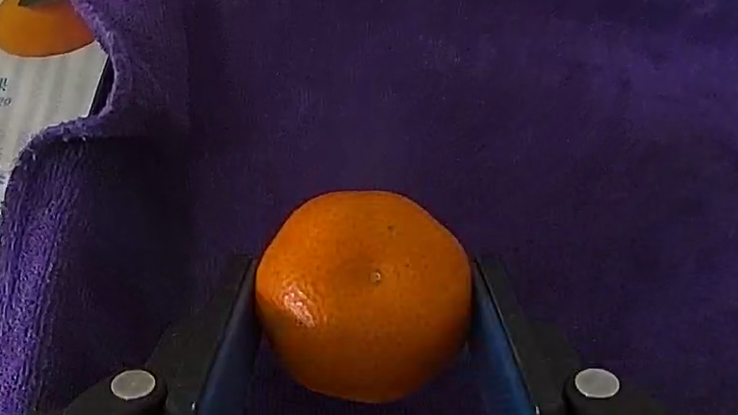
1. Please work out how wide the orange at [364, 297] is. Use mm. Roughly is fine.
39 mm.
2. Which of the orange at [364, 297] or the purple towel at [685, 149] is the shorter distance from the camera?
The orange.
